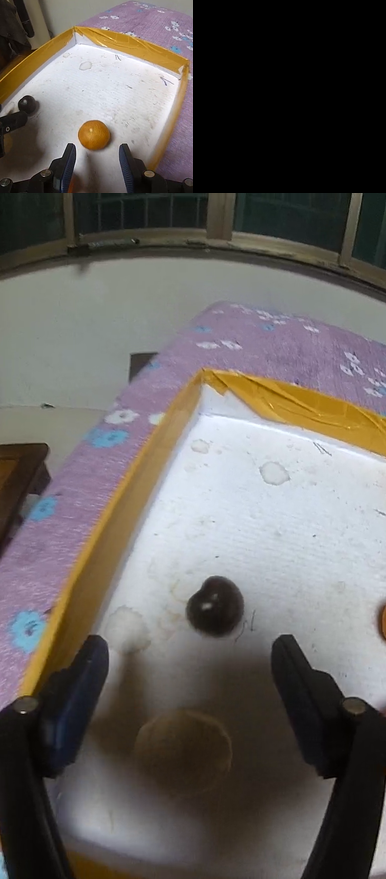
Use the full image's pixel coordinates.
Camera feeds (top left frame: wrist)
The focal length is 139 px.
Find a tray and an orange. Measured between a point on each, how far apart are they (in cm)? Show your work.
Tray: at (133, 40), depth ≈ 19.9 cm
Orange: at (94, 134), depth ≈ 13.1 cm
Difference in the image plane ≈ 15.2 cm
Depth difference = 19.9 - 13.1 = 6.8 cm
Straight-line distance = sqrt(difference in the image plane^2 + depth difference^2) = sqrt(15.2^2 + 6.8^2) = 16.7 cm
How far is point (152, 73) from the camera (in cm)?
20.2
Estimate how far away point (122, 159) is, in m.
0.10
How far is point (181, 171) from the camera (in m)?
0.12
